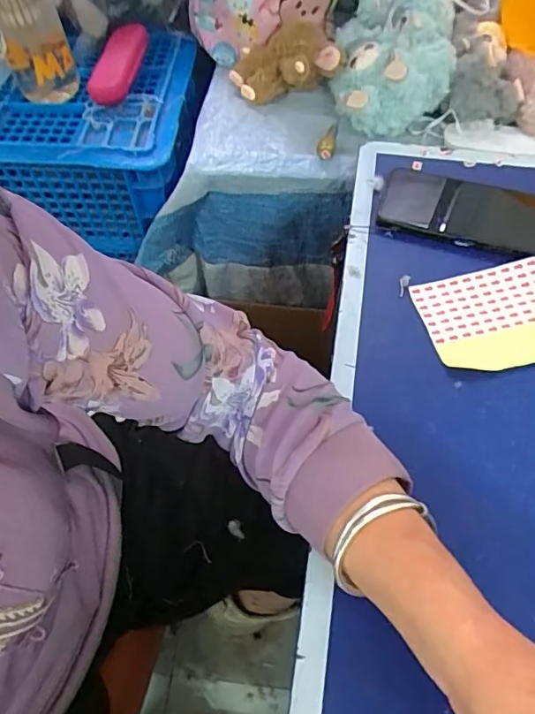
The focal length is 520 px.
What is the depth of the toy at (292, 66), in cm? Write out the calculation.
Endpoints: (240, 95), (327, 36)
Actual size ≈ 12.9 cm
Apparent size = √((327 − 240)² + (95 − 36)²) = 105 px
Depth = focal length × actual size / apparent size = 520 × 12.9 / 105 = 63.9 cm
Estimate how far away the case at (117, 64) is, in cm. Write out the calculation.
Endpoints: (140, 23), (99, 105)
Actual size ≈ 11.3 cm
Apparent size = √((140 − 99)² + (105 − 23)²) = 92 px
Depth = focal length × actual size / apparent size = 520 × 11.3 / 92 = 63.9 cm
